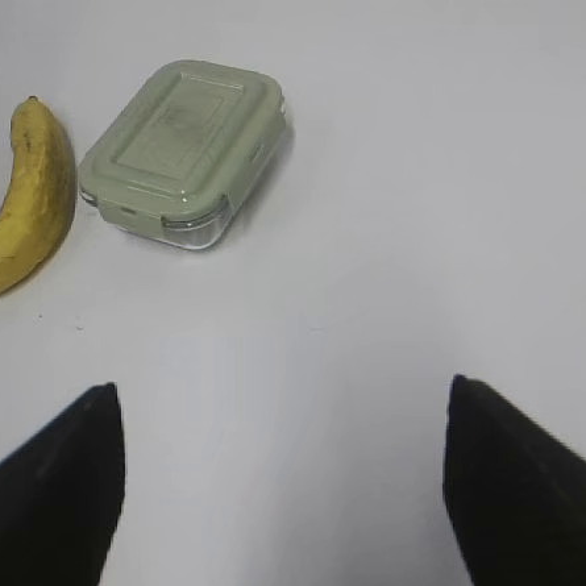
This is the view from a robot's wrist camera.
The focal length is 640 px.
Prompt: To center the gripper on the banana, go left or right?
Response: left

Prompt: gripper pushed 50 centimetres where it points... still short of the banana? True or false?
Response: false

